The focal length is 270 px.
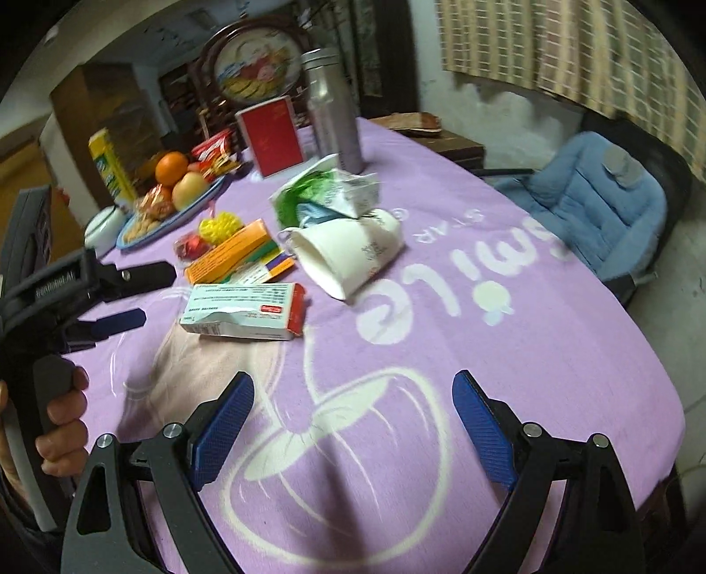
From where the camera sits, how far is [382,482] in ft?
0.44

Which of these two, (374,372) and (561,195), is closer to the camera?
(374,372)

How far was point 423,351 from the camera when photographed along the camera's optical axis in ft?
0.61

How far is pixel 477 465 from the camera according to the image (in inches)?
5.02

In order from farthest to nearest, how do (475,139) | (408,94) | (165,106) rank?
1. (165,106)
2. (408,94)
3. (475,139)

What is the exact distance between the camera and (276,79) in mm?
422

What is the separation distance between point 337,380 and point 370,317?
5.7 cm

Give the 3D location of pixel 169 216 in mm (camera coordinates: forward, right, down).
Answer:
(455, -388, -179)

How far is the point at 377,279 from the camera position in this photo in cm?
23.8

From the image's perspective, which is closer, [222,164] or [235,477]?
[235,477]

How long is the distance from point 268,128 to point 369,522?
1.793 ft

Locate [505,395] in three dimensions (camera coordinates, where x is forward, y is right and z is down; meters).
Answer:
(0.151, 0.100, 0.062)

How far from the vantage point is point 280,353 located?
20.6 centimetres

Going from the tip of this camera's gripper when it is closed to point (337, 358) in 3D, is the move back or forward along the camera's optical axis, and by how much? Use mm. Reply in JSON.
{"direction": "forward", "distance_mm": 66}

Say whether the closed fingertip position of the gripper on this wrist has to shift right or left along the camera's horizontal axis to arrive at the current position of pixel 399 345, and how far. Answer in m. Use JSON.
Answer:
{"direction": "right", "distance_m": 0.031}

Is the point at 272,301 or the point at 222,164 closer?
the point at 272,301

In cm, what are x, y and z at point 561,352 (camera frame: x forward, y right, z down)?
(15.7, 15.4, 3.8)

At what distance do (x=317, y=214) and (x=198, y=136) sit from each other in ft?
11.57

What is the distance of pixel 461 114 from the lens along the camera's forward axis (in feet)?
3.64

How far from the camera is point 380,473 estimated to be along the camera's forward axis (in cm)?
13.8

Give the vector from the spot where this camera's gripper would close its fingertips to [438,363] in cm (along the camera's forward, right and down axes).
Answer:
(4.9, 5.7, 0.6)

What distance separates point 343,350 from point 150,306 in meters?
0.27

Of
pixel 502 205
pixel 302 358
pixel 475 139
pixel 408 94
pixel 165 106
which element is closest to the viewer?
pixel 302 358

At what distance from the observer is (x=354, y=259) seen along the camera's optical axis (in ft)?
0.70

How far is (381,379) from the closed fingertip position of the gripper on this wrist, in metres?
0.06

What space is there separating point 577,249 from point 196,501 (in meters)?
0.85
